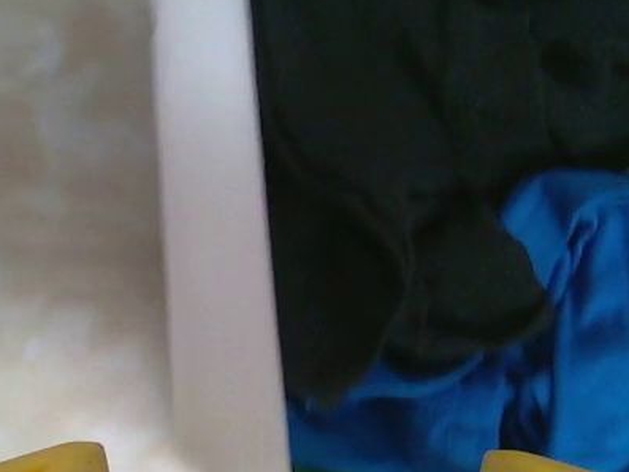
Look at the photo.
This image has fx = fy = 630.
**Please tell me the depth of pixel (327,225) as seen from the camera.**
14.3 cm

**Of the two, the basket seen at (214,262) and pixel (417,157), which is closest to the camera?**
the basket seen at (214,262)

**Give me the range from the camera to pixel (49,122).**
19.1 cm

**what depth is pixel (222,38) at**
10.6 cm

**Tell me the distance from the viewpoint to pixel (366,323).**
14.3 cm

